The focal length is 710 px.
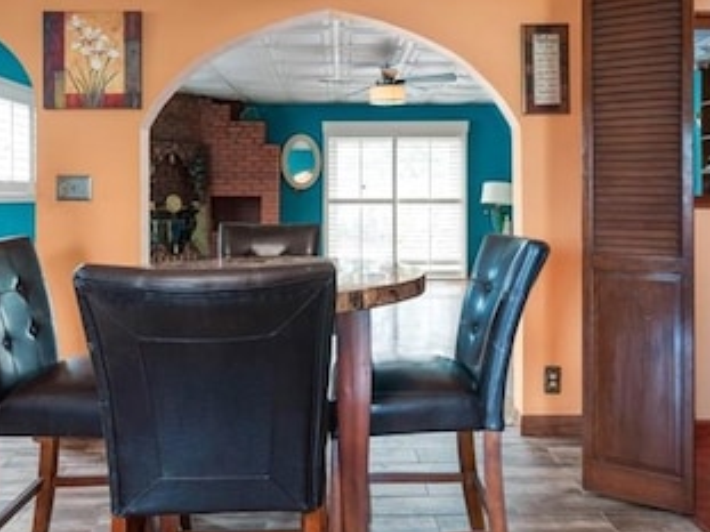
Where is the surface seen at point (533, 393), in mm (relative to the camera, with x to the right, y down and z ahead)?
(860, 610, 3524)

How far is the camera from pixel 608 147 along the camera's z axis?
2.78 m

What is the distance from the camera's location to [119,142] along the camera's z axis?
3.37 meters

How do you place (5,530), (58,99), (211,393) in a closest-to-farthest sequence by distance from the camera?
(211,393), (5,530), (58,99)

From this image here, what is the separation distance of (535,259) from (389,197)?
758cm

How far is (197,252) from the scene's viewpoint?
8694mm

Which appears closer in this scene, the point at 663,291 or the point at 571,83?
the point at 663,291

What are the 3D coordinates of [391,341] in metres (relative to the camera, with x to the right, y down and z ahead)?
(0.29, 0.59, 5.78)

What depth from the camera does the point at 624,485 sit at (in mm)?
2776

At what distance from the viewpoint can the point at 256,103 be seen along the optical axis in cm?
920

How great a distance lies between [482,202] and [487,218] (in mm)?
599

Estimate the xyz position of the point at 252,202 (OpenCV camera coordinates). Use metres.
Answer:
(-1.34, -0.84, 9.17)

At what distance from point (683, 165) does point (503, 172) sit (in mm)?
6946

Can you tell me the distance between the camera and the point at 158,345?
4.46 ft

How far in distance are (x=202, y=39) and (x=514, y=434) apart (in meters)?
2.42

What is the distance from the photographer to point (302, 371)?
4.61 feet

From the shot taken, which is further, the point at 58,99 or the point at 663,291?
the point at 58,99

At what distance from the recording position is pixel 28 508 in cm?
272

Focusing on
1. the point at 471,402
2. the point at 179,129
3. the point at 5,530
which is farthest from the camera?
the point at 179,129

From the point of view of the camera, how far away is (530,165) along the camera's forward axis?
11.2 feet

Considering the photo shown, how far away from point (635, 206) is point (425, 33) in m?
1.33

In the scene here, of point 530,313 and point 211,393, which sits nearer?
point 211,393

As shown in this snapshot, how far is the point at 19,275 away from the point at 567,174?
2445 millimetres
